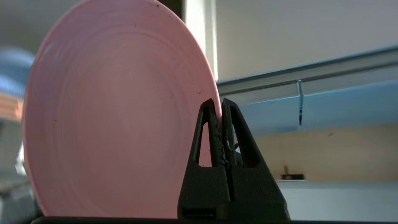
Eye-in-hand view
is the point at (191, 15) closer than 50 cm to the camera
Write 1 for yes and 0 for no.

0

